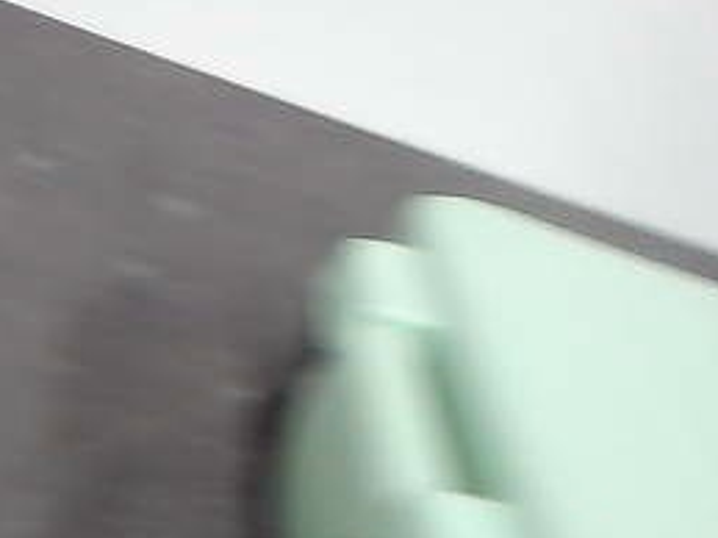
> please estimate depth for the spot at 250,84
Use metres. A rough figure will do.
About 0.73 m from the camera.
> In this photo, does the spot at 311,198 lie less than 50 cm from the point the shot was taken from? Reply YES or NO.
NO
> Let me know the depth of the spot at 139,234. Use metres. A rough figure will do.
I'd estimate 0.51 m.
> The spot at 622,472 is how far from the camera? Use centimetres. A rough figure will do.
Roughly 30 cm from the viewpoint.
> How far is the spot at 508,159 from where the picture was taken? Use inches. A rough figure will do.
It's about 30 in away.
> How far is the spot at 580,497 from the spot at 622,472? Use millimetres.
Straight line: 22 mm.
